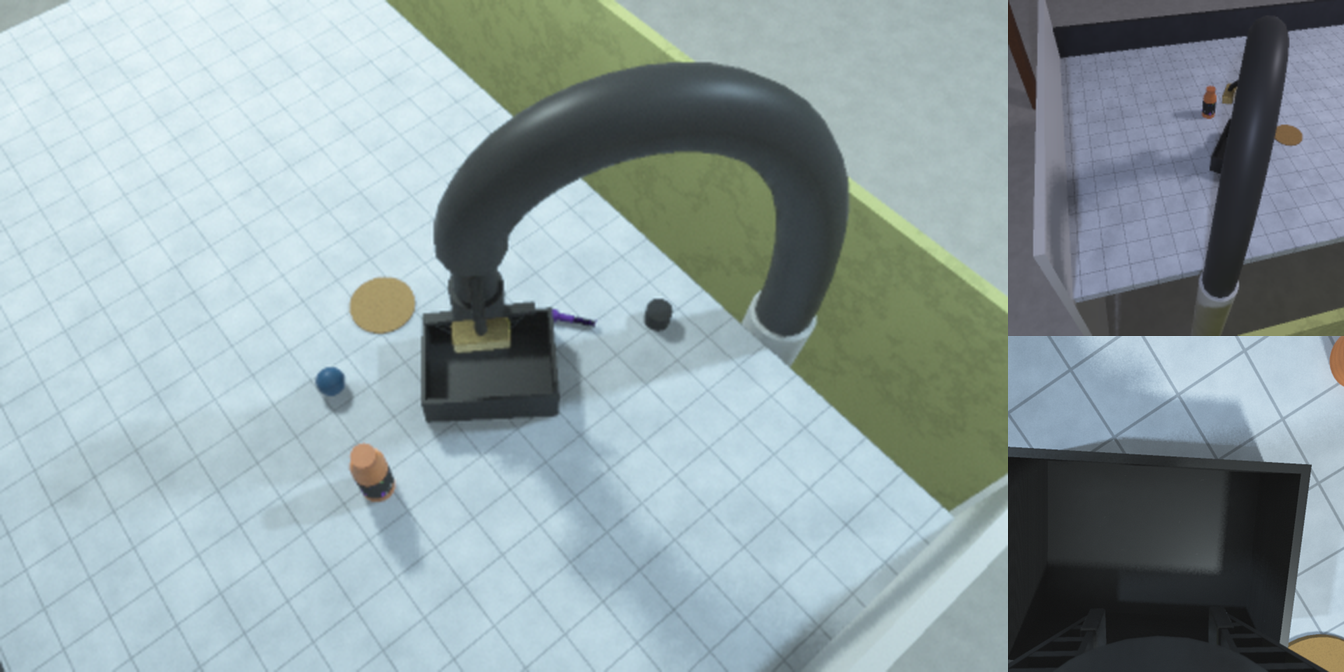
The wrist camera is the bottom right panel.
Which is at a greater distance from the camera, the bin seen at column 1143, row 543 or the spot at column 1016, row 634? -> The bin seen at column 1143, row 543
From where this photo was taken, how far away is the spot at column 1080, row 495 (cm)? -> 19.6 centimeters
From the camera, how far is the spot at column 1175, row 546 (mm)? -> 206 millimeters
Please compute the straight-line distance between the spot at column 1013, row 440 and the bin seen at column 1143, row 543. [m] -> 0.129 meters
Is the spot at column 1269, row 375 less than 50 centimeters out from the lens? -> Yes
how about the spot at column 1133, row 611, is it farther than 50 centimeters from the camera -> No
